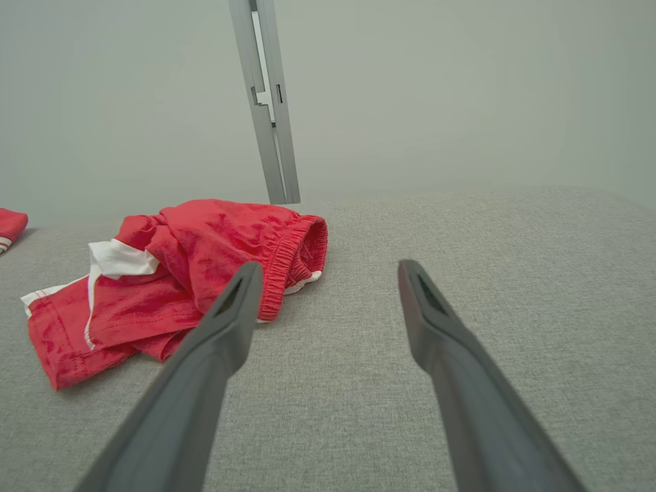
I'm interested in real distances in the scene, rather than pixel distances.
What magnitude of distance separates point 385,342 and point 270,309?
88 millimetres

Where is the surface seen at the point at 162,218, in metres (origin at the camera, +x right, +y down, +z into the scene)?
(-0.129, -0.022, 0.258)

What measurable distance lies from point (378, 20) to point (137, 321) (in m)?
0.653

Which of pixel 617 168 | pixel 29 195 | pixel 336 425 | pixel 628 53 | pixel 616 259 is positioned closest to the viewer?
pixel 336 425

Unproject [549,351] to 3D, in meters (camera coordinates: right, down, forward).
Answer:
(0.150, 0.072, 0.231)

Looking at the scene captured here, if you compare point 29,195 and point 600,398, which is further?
point 29,195

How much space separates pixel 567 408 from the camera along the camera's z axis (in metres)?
0.199

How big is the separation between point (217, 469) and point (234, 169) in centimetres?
68.1

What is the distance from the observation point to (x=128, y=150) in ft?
2.485

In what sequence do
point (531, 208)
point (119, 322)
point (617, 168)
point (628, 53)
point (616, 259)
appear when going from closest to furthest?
point (119, 322), point (616, 259), point (531, 208), point (628, 53), point (617, 168)

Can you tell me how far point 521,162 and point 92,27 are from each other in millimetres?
933

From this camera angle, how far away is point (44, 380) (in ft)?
0.782

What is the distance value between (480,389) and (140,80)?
83.4 cm

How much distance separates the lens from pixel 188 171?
2.559ft

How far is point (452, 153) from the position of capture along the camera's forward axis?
2.438 feet

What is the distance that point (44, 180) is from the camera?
31.43 inches

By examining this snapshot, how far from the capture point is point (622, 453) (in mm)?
176

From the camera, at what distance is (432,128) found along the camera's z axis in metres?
0.718

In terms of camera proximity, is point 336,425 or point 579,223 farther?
point 579,223

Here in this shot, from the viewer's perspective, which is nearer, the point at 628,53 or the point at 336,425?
the point at 336,425

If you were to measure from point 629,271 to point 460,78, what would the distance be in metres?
0.512

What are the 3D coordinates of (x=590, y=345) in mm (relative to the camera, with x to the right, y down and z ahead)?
(180, 68, 233)

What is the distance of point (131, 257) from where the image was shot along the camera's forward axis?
0.237 metres
